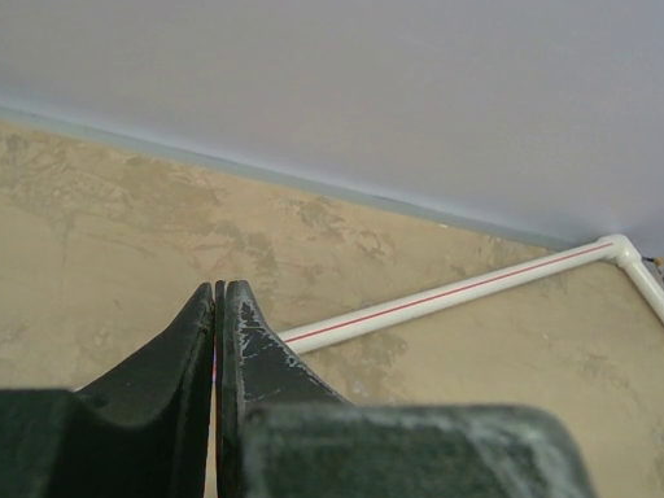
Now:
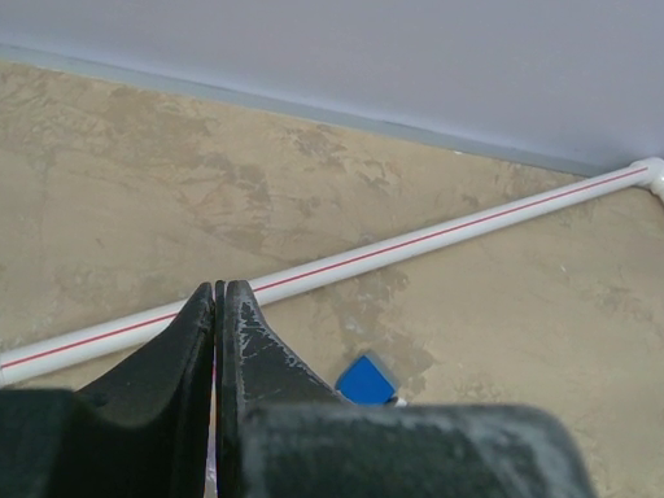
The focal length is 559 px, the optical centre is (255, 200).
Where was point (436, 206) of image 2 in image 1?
[428, 275]
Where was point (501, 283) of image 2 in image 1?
[491, 349]
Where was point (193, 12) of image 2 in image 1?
[211, 90]
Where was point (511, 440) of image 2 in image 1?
on the gripper
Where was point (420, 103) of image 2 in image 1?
[410, 179]
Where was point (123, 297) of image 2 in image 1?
hidden
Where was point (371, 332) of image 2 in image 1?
[376, 396]
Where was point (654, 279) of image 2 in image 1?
[626, 347]
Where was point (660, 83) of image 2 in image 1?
[621, 167]
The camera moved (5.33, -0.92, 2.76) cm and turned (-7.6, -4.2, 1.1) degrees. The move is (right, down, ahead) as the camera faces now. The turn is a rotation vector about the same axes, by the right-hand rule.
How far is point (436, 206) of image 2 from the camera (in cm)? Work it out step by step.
Same point in image 1: (428, 275)
Lens distortion: small
With the camera's turn undone = (428, 275) rotated by (7.6, 4.2, -1.1) degrees = (473, 198)
Parallax in x = 473 - 436 = 37 px
Pixels from centre = 473 - 255 = 218 px
Depth = (focal length · move right - pixels from centre · move ahead) / parallax = (559 · 5.33 - 218 · 2.76) / 37 = (2979.47 - 601.68) / 37 = 2377.79 / 37 = 64.3 cm
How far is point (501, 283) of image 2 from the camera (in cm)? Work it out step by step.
Same point in image 1: (491, 349)
Lens distortion: small
With the camera's turn undone = (491, 349) rotated by (7.6, 4.2, -1.1) degrees = (536, 271)
Parallax in x = 536 - 501 = 35 px
Pixels from centre = 536 - 255 = 281 px
Depth = (focal length · move right - pixels from centre · move ahead) / parallax = (559 · 5.33 - 281 · 2.76) / 35 = (2979.47 - 775.56) / 35 = 2203.91 / 35 = 63.0 cm
